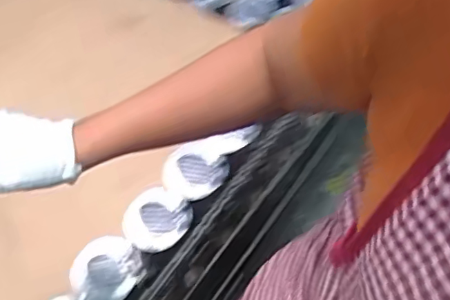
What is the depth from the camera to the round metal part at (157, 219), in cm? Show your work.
Opposite edges: (180, 195), (134, 246)
Real size parallel to the image plane ≈ 9.9 cm
Size in pixels = √((180 - 134)² + (246 - 195)²) = 69 px
Focal length ≈ 530 px
Depth = focal length × real size / size in pixels = 530 × 9.9 / 69 = 76.0 cm
